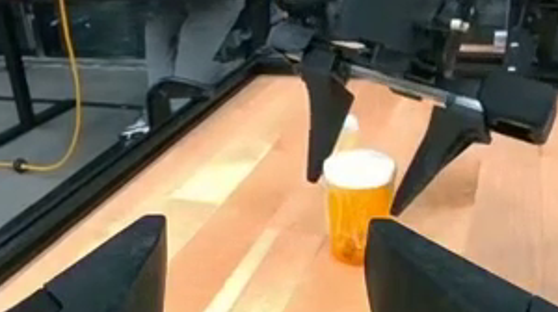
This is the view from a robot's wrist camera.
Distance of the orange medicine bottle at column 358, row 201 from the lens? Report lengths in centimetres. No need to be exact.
38 centimetres
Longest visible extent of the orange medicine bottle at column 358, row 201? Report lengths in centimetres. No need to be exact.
8 centimetres
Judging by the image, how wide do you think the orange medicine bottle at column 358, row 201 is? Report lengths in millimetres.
39 millimetres
